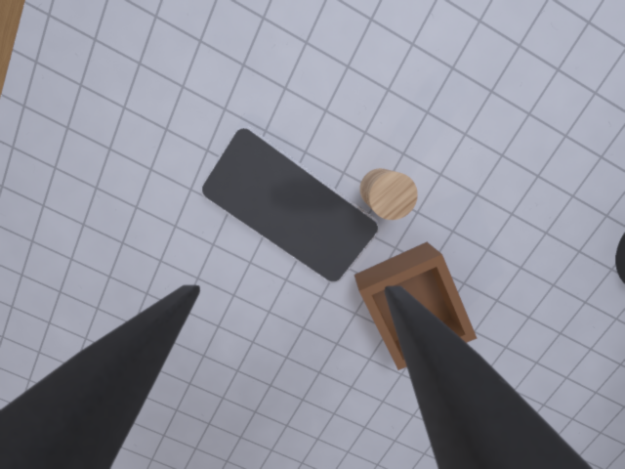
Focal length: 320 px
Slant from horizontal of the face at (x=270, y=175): 0 deg
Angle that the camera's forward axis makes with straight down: 14 deg
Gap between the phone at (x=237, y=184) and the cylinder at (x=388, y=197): 6 mm
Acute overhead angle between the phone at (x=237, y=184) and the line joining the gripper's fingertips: 36 deg
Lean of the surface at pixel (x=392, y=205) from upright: 90 deg
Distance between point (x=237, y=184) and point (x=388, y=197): 127 mm
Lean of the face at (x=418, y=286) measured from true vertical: 90 deg
